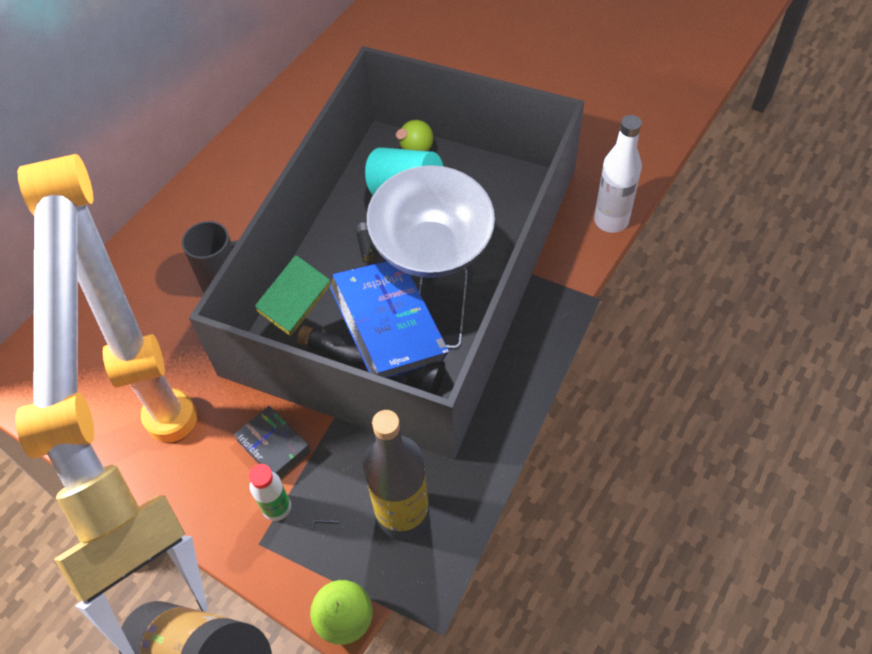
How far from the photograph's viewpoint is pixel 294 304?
1.311 meters

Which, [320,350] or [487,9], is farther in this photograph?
[487,9]

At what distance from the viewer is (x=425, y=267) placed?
1.376 m

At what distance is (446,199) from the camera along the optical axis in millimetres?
1414

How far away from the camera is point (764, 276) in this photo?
8.497 feet

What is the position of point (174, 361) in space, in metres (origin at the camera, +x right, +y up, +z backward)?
(-0.417, -0.055, -1.428)

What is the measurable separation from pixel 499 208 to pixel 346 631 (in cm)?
76.8

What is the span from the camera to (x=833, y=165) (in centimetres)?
280.4

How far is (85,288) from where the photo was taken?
1117 millimetres

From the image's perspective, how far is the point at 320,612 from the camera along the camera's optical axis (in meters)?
1.142

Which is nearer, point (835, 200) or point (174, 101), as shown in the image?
point (174, 101)

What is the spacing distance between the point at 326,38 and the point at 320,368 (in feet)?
2.875

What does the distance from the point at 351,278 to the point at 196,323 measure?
0.766 feet

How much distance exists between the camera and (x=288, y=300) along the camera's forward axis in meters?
1.312

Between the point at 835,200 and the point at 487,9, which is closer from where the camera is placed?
the point at 487,9

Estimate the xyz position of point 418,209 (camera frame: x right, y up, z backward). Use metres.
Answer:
(-0.028, 0.186, -1.419)

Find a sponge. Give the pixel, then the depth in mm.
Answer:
(293,295), 1314 mm

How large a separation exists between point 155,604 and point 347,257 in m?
0.655
